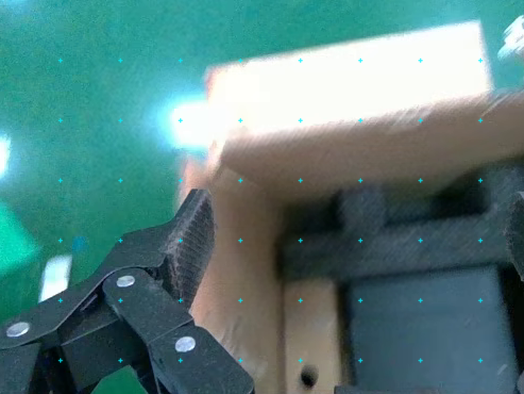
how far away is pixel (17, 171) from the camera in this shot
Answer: 20.6 inches
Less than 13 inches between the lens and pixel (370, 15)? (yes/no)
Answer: no
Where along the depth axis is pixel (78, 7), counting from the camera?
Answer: 20.7 inches
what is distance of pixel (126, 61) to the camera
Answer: 19.8 inches
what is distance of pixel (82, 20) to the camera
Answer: 20.5 inches
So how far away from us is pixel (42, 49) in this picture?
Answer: 20.9 inches
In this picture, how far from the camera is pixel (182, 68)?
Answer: 19.1 inches
